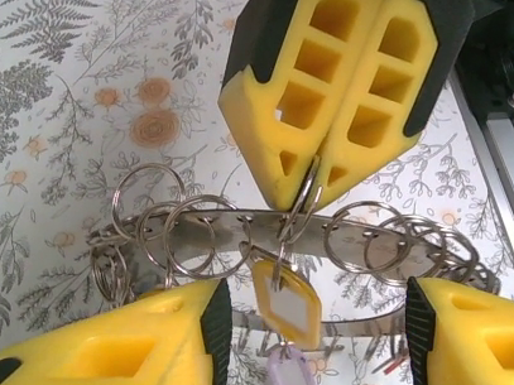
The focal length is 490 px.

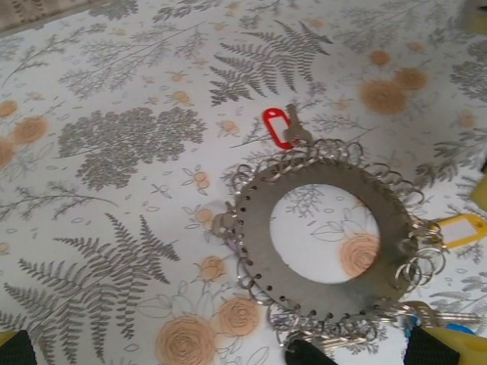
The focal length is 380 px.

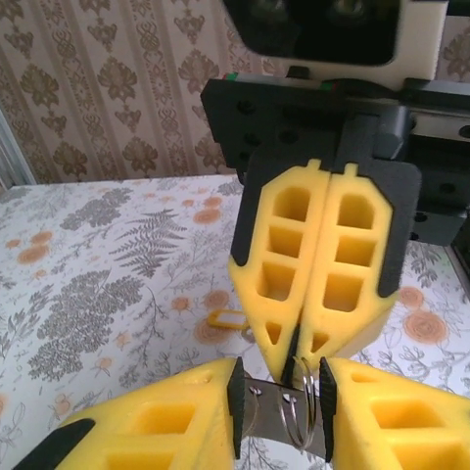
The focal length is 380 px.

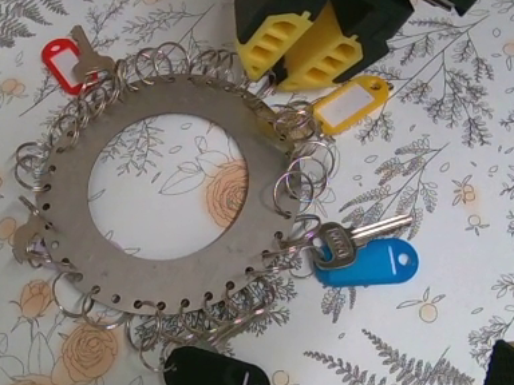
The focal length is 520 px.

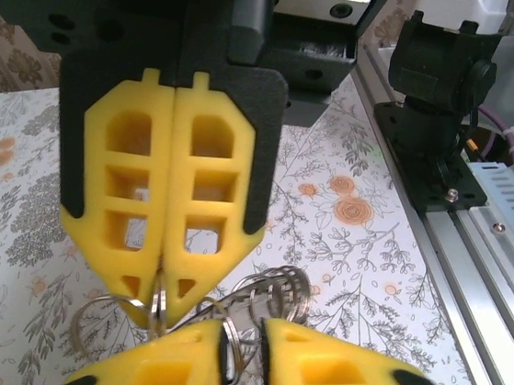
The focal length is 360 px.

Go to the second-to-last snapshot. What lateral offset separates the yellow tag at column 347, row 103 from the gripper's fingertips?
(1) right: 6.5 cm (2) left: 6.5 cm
1
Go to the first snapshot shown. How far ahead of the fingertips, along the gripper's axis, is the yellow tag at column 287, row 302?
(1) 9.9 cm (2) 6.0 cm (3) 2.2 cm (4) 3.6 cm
3
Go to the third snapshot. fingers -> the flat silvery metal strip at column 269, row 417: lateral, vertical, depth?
left: 0.4 cm; down: 2.0 cm; forward: 0.3 cm
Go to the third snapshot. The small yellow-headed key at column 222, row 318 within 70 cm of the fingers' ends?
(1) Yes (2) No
1
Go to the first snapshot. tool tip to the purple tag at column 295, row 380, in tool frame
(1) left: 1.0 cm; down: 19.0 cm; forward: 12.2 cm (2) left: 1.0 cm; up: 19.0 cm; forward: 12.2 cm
1
